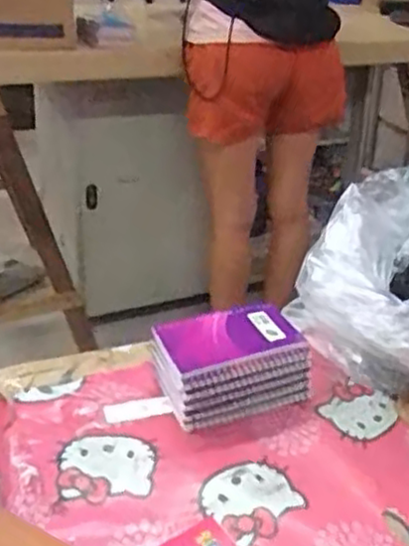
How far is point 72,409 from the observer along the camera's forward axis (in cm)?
69.7

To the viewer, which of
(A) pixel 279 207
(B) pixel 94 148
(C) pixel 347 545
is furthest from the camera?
(B) pixel 94 148

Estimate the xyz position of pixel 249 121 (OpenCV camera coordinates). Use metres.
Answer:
(0.096, -0.324, 1.504)

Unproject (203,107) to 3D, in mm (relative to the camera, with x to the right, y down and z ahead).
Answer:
(-4, -357, 1524)

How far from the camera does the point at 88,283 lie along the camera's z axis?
78.57 inches

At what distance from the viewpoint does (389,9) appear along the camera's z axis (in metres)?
2.013

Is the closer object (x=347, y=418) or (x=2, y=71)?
(x=347, y=418)

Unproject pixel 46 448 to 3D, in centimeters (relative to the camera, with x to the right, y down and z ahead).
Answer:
(-13.2, 14.6, 64.5)

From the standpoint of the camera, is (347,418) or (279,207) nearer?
(347,418)

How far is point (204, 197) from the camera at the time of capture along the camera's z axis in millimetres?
1745

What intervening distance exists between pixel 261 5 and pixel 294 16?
7.7 centimetres

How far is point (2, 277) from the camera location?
2.226m

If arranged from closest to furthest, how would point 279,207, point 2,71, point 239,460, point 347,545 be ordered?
point 347,545
point 239,460
point 2,71
point 279,207

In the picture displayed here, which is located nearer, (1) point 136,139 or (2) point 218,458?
(2) point 218,458

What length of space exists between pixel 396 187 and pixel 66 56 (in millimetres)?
926

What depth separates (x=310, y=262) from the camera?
29.49 inches

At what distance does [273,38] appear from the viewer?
4.655ft

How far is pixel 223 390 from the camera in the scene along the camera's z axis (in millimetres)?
677

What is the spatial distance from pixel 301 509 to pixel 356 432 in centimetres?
11.3

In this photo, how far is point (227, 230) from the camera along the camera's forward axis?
5.683 feet

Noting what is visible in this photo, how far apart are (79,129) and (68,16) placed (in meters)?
0.477

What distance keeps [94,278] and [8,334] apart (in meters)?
0.317

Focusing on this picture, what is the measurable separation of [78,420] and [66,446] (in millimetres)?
37
